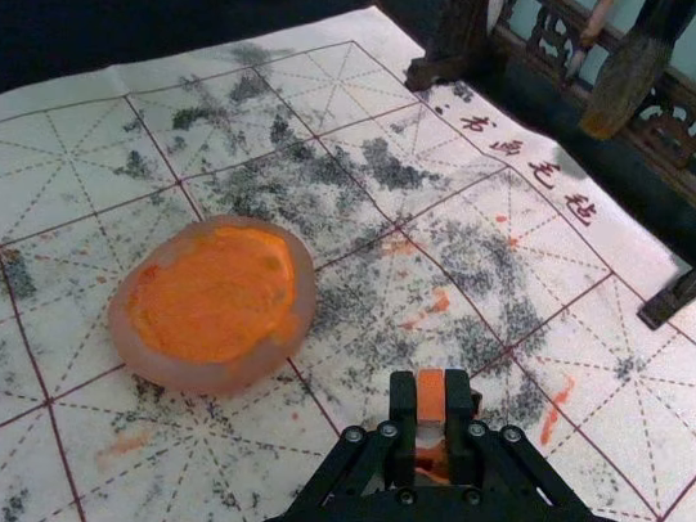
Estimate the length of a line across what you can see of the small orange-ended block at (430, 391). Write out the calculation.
Actual size ≈ 1.5 cm
Endpoints: (430, 369), (430, 423)
Size in pixels = 423 - 369 = 54 px
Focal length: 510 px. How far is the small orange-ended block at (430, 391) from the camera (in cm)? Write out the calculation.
Distance from the camera = focal length * actual size / size in pixels = 510 * 1.5 / 54 = 14.2 cm
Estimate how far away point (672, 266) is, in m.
0.329
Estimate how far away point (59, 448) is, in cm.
21.3
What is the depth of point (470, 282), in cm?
29.3
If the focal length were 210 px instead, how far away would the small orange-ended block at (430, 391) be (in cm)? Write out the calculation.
Distance from the camera = focal length * actual size / size in pixels = 210 * 1.5 / 54 = 5.8 cm
